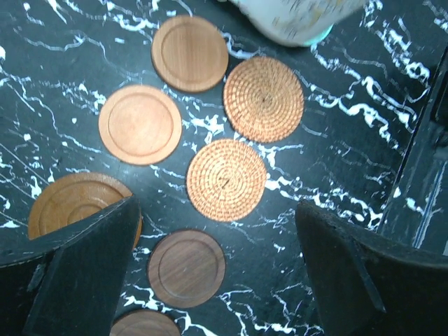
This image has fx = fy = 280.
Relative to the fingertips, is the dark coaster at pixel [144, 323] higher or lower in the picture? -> lower
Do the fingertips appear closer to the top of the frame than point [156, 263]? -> yes
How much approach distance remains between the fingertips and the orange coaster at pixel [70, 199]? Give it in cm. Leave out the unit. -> 7.5
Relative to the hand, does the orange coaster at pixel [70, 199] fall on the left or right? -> left
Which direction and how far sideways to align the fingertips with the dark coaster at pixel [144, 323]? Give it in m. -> left 0.080
